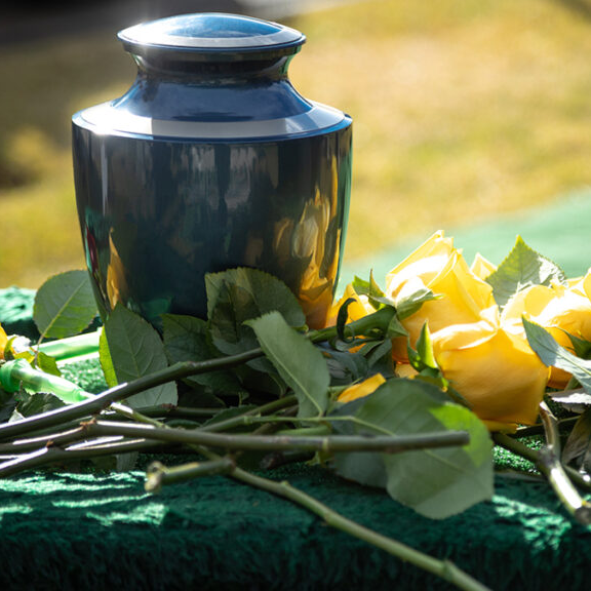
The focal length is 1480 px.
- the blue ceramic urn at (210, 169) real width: 0.18 m
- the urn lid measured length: 0.11 m
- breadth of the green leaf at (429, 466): 0.06 m
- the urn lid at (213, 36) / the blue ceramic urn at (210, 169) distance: 0.09 m
